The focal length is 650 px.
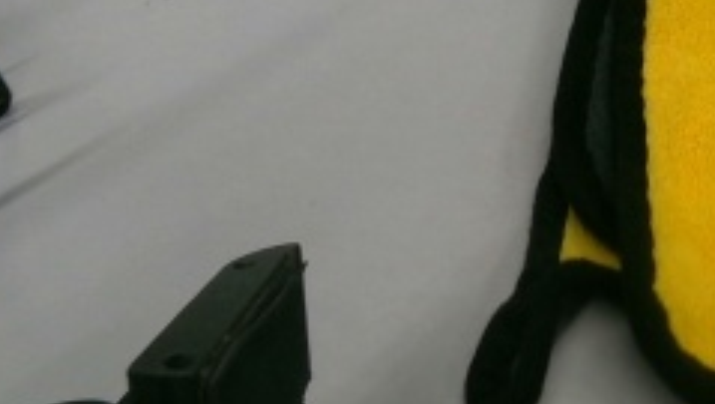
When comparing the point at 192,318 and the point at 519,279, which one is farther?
the point at 519,279

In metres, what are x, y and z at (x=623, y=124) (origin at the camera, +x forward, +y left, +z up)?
(0.168, -0.072, 0.021)

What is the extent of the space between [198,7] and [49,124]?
5.9 cm

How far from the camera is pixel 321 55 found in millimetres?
207

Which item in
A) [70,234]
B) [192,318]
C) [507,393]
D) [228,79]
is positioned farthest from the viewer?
[228,79]

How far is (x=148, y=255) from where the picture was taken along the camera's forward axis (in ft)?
0.555

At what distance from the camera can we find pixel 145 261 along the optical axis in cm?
16.8

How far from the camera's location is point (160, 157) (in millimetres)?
187

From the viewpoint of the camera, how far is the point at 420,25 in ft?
0.702

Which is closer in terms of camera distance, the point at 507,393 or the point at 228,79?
the point at 507,393

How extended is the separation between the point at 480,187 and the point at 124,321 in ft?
0.313

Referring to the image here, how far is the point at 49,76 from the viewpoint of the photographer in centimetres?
20.5

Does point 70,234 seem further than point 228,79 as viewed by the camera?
No

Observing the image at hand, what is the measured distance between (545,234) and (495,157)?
0.029m

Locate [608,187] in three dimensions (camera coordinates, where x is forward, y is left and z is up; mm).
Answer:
(164, -66, 4)

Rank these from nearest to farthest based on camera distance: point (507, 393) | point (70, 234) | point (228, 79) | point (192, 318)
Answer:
point (192, 318)
point (507, 393)
point (70, 234)
point (228, 79)

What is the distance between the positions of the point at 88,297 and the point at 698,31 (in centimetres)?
19.1

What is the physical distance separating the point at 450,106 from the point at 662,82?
64 millimetres

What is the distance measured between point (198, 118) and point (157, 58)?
28 mm

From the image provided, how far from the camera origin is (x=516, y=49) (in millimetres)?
207

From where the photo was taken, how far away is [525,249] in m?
0.165

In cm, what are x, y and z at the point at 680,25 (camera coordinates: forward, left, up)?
(19.8, -10.3, 5.7)

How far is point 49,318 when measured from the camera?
0.528ft
